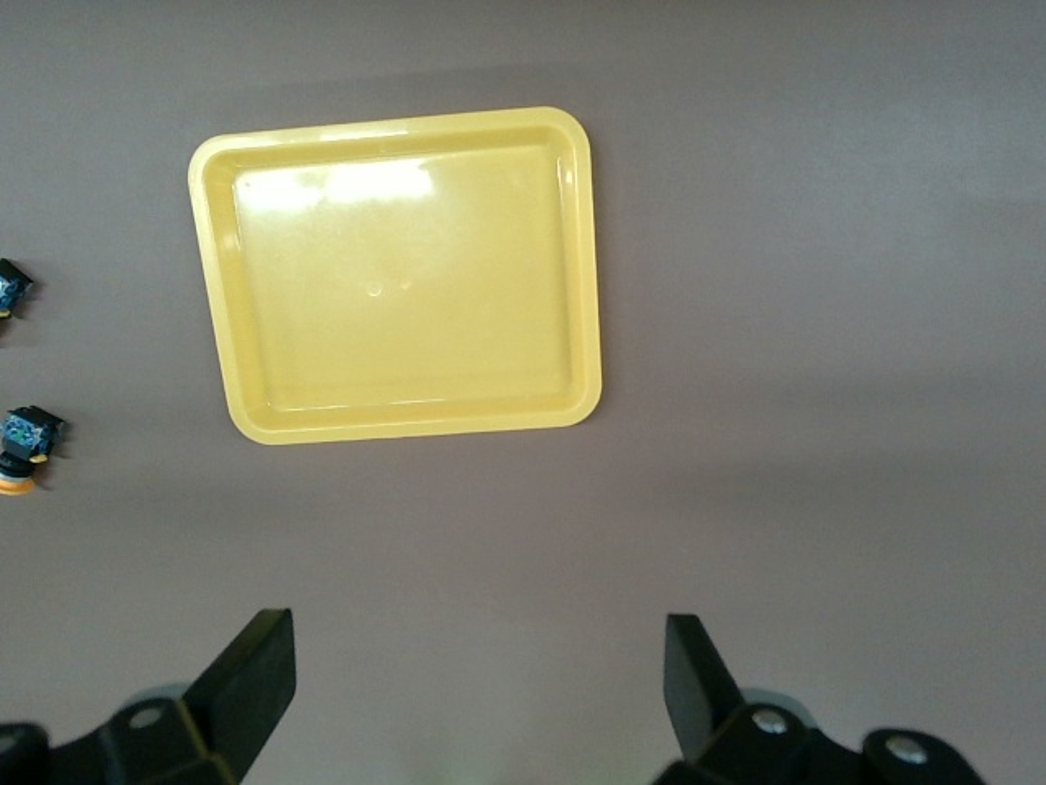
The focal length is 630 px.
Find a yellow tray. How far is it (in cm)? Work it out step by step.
Location: (401, 272)
Edge pixels: (208, 297), (595, 262)
Size in the image = sqrt((595 - 208)^2 + (297 - 262)^2) = 389 px
Actual size: about 33.6 cm
Distance = focal length * actual size / size in the image = 630 * 33.6 / 389 = 54.4 cm
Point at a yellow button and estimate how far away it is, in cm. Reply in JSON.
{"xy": [25, 447], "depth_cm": 58.0}
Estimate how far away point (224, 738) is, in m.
0.116
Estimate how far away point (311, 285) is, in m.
0.569
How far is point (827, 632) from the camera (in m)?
0.624
